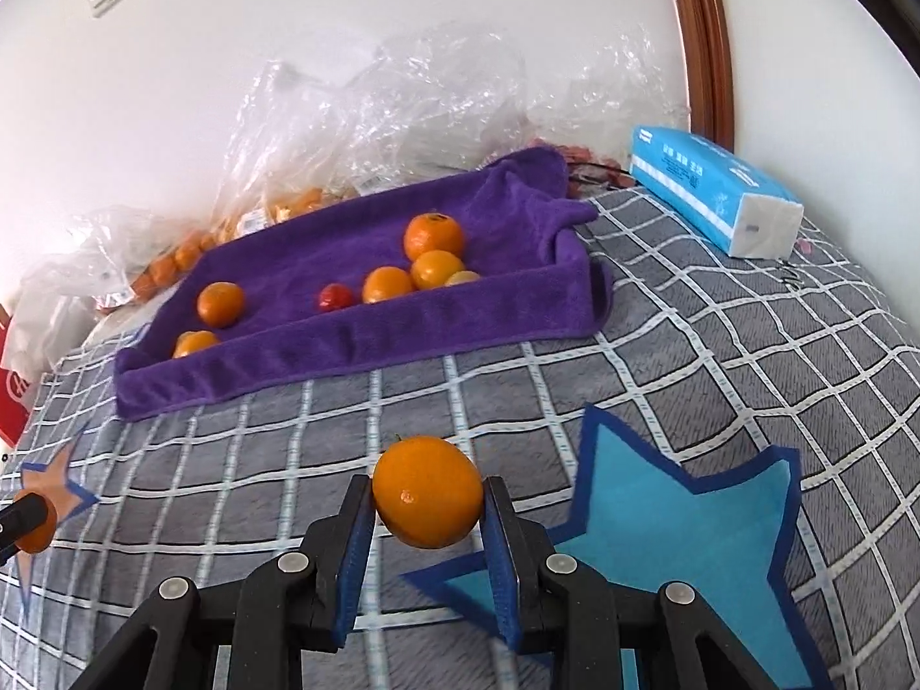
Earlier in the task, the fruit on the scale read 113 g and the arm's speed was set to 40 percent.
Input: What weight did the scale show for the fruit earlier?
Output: The scale showed 113 g.
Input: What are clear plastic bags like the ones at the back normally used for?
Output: They are normally used for carrying or storing things such as groceries.
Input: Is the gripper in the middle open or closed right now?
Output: Closed around an orange fruit
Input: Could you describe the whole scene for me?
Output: A black gripper holds an orange fruit above a grey cloth with a white grid pattern and star shapes. Behind it, a purple fabric tray holds several orange fruits and a small red one. Clear plastic bags sit against the pale wall, and a blue and white package lies to the right.
Input: What gripper opening do I need for the smooth orange seen at (428, 491)? Use a full sentence.
Output: The estimated width of the smooth orange seen at (428, 491) is 0.030 m.
